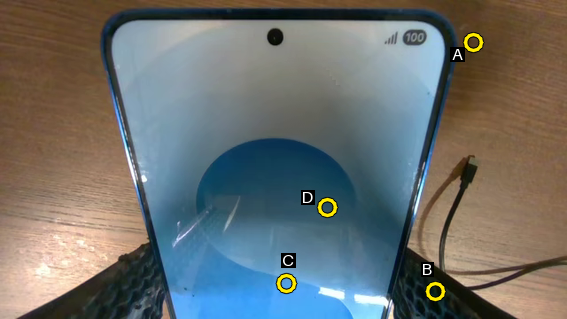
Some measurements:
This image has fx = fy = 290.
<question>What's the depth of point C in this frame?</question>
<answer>9.1 cm</answer>
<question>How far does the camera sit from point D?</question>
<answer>7.9 cm</answer>
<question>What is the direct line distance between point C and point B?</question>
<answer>4.2 cm</answer>
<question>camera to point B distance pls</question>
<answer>7.6 cm</answer>
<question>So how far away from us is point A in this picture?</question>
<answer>25.5 cm</answer>
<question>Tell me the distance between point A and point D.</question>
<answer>26.4 cm</answer>
